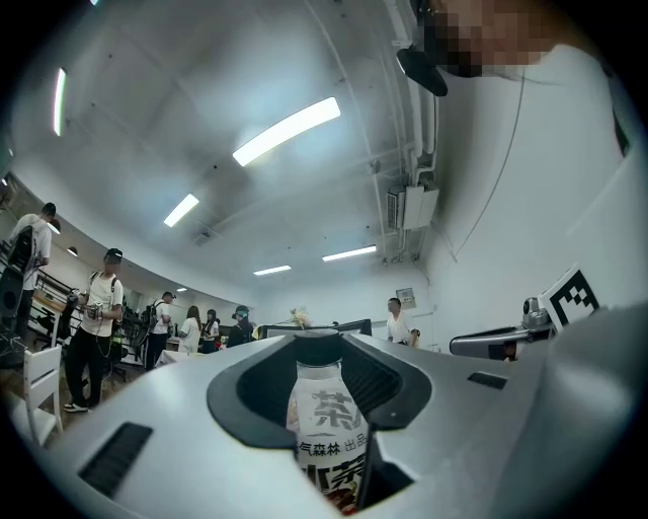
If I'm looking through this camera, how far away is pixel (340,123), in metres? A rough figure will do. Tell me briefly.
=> About 1.7 m from the camera.
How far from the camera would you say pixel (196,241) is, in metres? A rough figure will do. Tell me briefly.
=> It's 3.6 m away.
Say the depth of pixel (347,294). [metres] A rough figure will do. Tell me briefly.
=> 4.5 m, roughly.
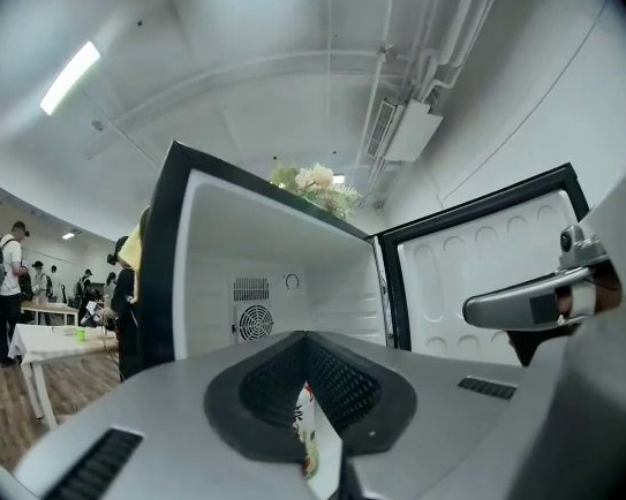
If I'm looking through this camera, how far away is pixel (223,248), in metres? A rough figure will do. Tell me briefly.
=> About 0.3 m from the camera.
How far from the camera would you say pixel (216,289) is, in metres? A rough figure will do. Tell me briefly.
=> It's 0.3 m away.
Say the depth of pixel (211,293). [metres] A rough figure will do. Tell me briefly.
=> 0.3 m, roughly.
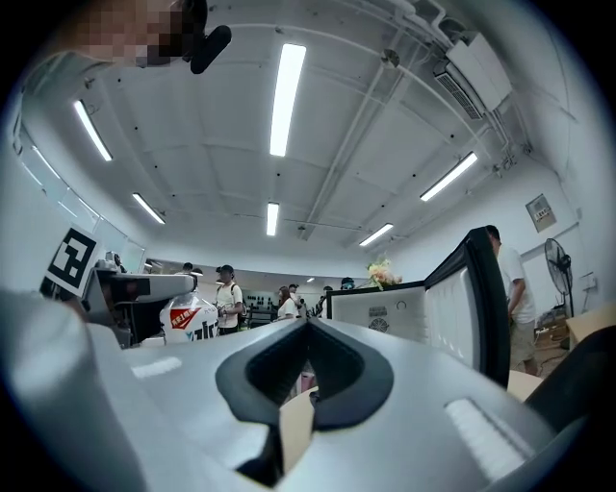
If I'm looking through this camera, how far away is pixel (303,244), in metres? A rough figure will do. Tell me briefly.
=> About 5.0 m from the camera.
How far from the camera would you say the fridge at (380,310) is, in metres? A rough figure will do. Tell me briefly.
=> It's 0.6 m away.
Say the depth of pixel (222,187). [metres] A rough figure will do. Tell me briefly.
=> 3.1 m, roughly.
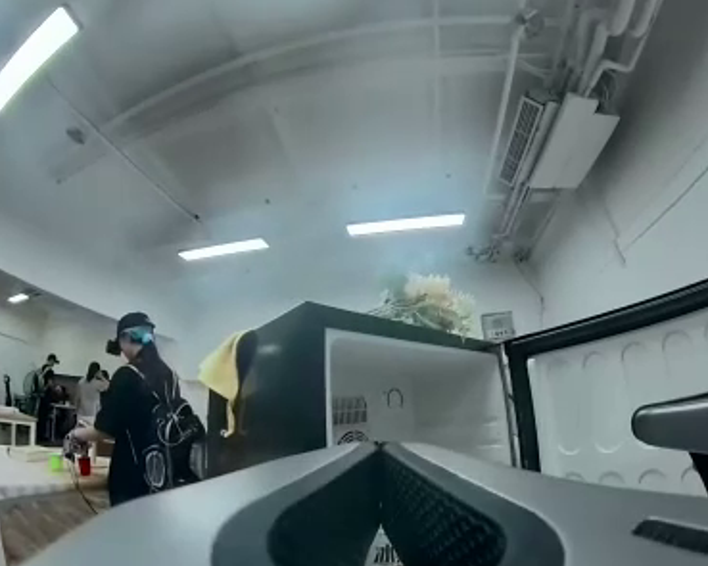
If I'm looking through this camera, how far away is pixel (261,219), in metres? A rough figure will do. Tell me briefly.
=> About 3.8 m from the camera.
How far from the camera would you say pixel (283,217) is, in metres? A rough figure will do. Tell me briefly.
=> It's 3.8 m away.
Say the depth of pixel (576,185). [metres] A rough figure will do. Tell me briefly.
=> 2.2 m, roughly.
